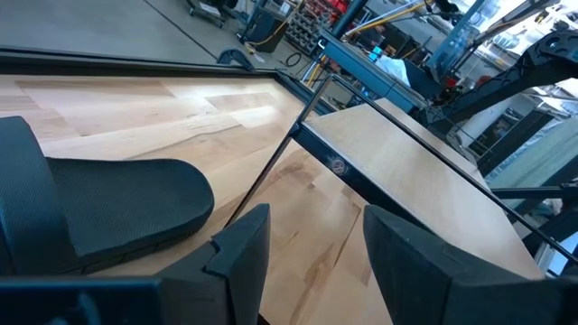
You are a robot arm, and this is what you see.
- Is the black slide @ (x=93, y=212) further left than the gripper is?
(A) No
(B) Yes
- B
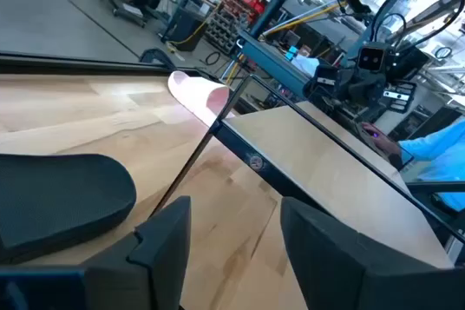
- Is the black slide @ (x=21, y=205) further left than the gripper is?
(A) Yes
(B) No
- A
